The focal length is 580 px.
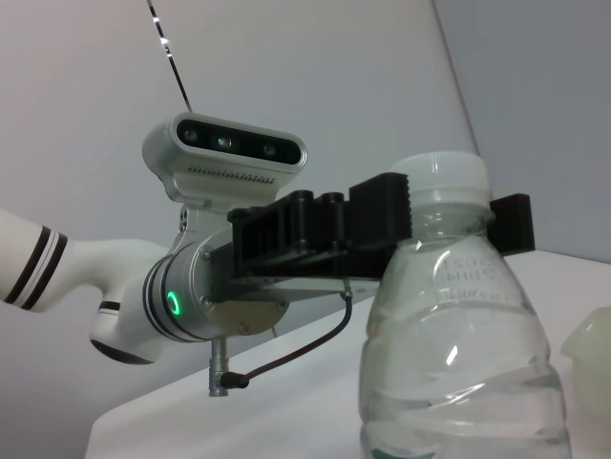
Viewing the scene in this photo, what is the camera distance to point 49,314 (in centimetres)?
71.2

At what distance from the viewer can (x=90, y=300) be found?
72.5cm

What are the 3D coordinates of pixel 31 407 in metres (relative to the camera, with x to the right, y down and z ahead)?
(-0.344, 0.217, 0.716)

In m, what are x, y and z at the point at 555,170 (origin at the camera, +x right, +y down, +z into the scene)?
(0.280, -0.069, 0.672)

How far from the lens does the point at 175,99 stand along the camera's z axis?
29.46 inches

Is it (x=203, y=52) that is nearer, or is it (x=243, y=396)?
(x=243, y=396)

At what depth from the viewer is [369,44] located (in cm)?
77.6

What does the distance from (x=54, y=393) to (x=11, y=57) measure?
0.406 metres

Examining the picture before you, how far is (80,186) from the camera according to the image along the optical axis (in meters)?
0.717

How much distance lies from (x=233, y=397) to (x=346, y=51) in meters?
0.462

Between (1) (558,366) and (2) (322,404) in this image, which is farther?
(2) (322,404)

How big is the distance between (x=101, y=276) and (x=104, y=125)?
39.4 centimetres

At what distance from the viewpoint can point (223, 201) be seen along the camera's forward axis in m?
0.316

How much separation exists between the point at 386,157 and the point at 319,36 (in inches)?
7.21

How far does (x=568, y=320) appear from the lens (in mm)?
551

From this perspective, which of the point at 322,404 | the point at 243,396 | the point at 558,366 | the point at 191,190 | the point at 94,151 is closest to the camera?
the point at 191,190

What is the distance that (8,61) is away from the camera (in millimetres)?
680

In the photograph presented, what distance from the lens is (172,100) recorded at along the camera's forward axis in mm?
747

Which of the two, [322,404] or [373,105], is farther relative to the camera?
[373,105]

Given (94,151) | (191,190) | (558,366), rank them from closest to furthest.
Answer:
1. (191,190)
2. (558,366)
3. (94,151)

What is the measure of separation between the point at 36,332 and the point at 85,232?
13.3 centimetres

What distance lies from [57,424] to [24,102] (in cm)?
39.4

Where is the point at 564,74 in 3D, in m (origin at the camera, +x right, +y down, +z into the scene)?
(0.260, -0.161, 0.602)
